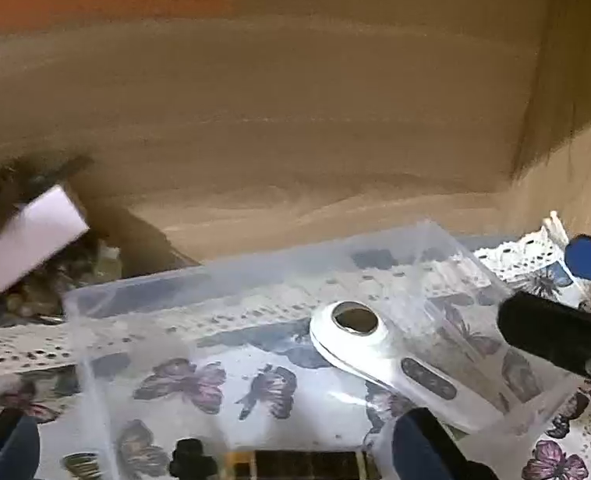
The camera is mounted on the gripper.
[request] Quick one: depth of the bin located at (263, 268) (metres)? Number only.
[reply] 0.297
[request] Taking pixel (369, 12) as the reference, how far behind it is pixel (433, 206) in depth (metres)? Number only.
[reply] 0.137
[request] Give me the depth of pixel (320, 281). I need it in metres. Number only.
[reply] 0.364
